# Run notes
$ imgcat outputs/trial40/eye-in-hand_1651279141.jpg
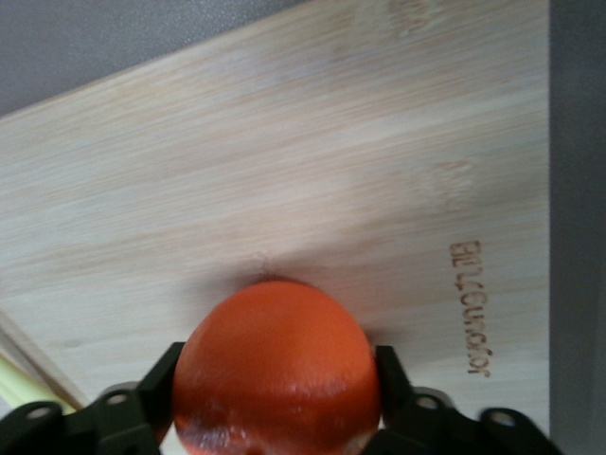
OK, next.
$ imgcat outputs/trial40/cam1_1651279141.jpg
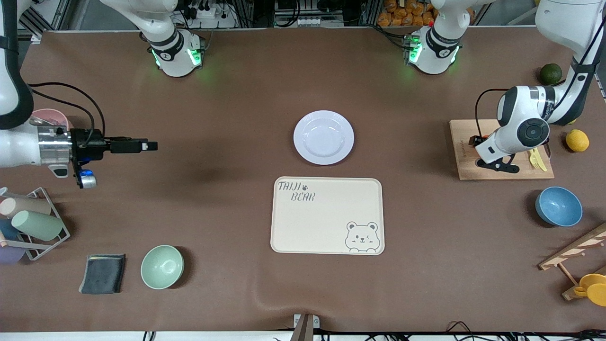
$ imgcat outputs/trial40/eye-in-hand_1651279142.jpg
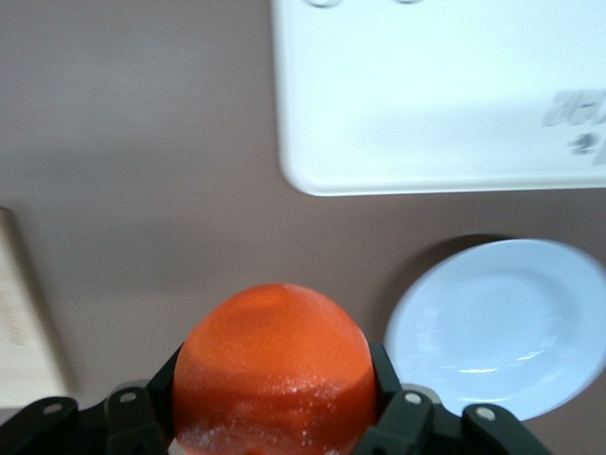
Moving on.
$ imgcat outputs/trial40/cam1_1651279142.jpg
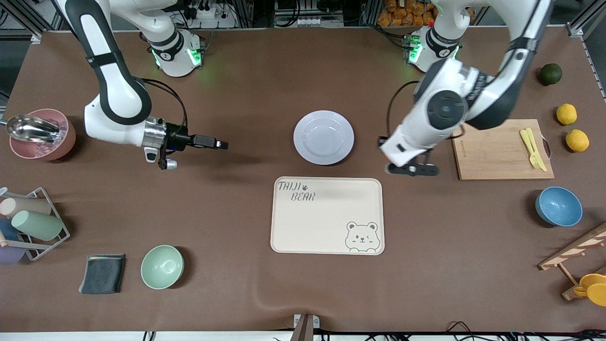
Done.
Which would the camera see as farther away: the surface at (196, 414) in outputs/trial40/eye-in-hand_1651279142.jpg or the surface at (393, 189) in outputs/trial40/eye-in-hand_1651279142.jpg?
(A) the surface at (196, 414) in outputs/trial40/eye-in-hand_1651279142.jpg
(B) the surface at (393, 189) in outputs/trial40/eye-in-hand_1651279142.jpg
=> B
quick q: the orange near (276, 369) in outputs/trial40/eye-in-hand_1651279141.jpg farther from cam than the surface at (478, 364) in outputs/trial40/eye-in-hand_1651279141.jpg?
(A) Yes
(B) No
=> B
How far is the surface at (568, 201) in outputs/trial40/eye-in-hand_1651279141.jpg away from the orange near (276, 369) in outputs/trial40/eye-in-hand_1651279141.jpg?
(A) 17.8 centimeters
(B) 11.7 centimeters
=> B
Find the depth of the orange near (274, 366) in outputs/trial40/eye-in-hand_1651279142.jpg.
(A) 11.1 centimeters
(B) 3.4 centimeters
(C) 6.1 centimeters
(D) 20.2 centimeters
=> A
